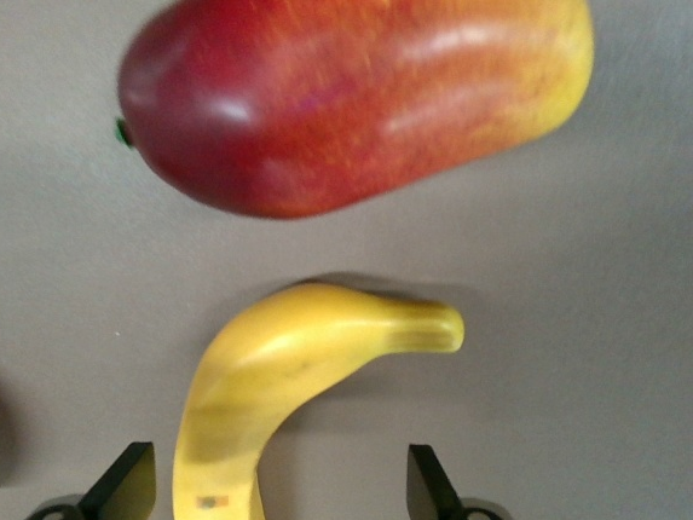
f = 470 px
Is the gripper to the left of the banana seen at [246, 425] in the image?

No

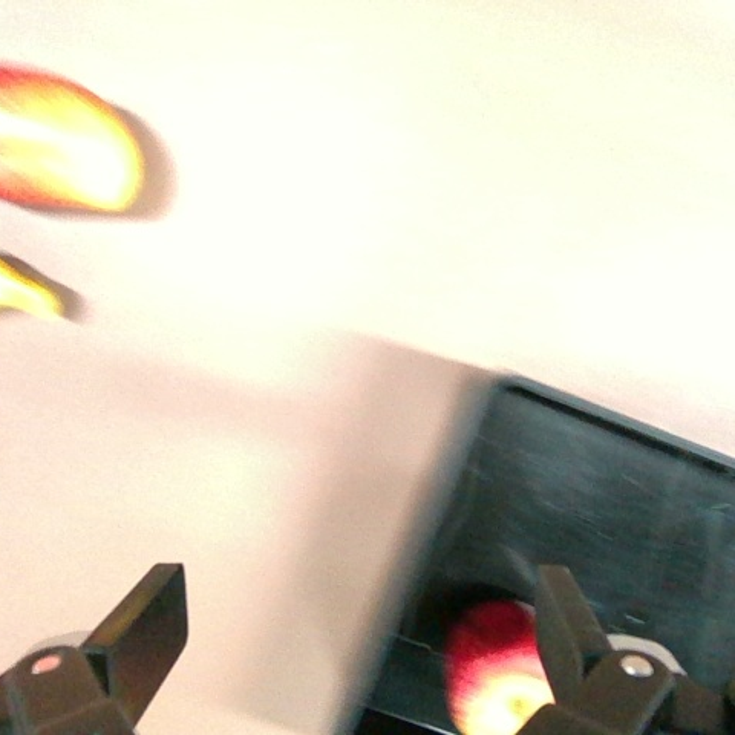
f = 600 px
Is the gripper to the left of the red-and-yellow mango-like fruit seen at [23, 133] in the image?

No

